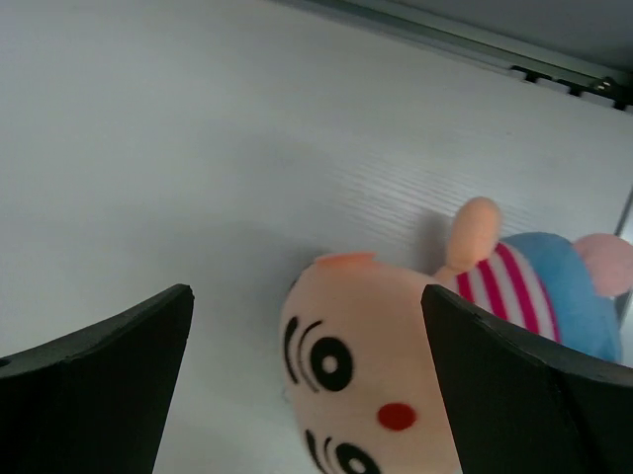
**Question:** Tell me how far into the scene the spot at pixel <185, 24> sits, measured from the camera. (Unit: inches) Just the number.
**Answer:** 10.7

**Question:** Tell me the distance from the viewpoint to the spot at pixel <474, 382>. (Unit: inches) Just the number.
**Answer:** 4.1

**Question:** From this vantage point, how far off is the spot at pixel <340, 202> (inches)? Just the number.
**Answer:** 10.2

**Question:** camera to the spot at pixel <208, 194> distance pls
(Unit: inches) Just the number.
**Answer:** 10.6

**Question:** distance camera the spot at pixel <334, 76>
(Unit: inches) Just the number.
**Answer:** 10.3

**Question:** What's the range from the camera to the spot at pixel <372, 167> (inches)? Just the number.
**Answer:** 10.2

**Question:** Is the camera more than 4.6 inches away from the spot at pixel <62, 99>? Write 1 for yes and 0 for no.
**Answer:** 1

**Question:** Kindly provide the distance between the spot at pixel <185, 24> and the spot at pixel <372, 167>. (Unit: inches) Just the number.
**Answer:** 6.6

